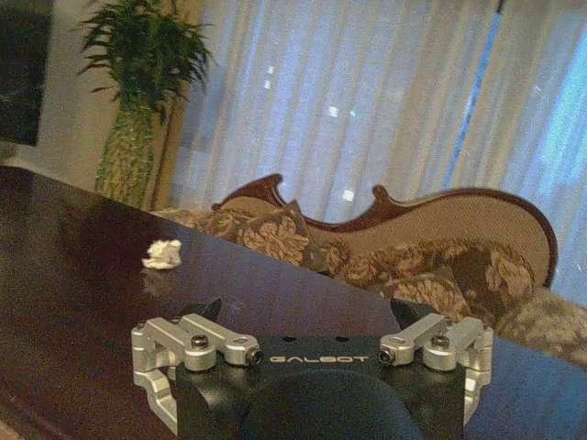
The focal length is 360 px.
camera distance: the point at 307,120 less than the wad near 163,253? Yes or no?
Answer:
No
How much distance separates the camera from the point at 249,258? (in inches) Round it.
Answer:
24 in
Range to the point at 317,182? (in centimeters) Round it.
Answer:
257 cm
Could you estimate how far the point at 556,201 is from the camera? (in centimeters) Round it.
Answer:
207 cm
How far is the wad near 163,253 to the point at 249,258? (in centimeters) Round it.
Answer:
17 cm
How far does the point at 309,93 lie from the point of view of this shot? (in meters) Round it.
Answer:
2.54 m
